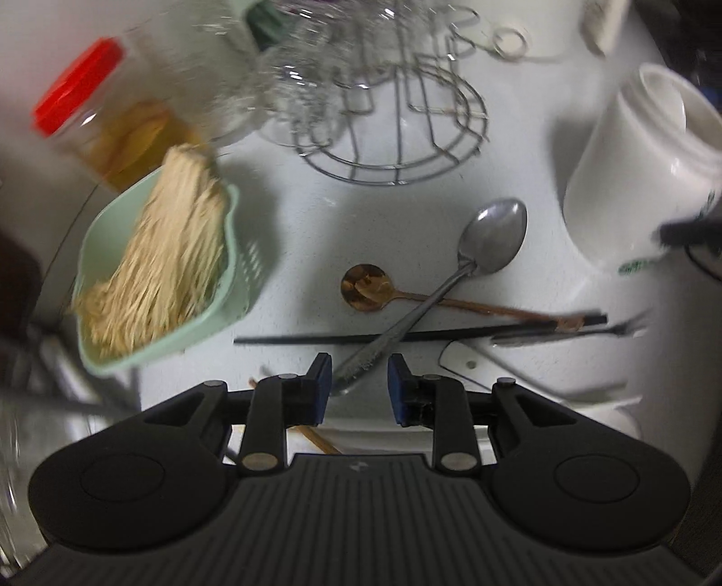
the spot at (87, 186) z distance from camera: 244 millimetres.
straight-line distance the spot at (258, 97) to the spot at (492, 372): 234 millimetres.
camera-to-spot at (390, 257) distance: 218 millimetres.
the spot at (388, 142) z distance from camera: 255 millimetres.
the spot at (492, 372) range from camera: 181 millimetres.
viewer distance to the spot at (258, 97): 202 millimetres.
